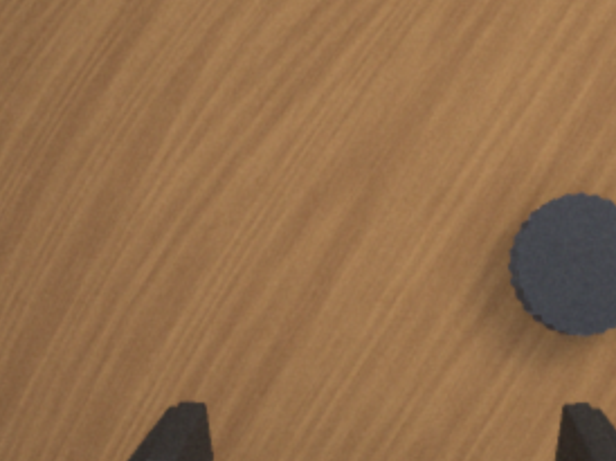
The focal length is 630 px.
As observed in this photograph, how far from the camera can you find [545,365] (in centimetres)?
19.9

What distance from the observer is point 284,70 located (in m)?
0.22

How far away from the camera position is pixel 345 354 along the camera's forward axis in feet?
0.68

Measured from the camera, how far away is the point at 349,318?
20.7 centimetres

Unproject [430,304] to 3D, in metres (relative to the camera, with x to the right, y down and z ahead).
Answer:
(0.041, 0.025, 0.205)

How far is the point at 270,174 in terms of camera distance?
0.706 feet

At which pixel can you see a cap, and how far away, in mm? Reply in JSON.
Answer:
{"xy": [578, 264], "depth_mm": 192}

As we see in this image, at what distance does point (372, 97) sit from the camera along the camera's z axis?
0.707 feet

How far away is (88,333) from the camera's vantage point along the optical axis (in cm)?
21.4

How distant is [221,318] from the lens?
0.692 ft
